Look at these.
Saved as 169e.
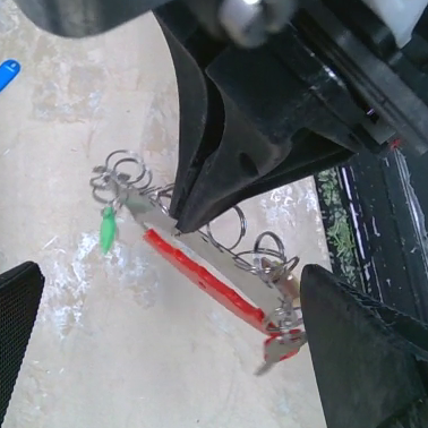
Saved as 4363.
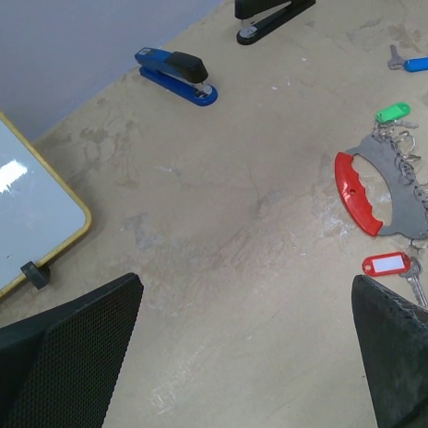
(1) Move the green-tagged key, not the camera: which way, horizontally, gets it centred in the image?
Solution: left
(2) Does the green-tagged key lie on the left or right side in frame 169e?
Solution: left
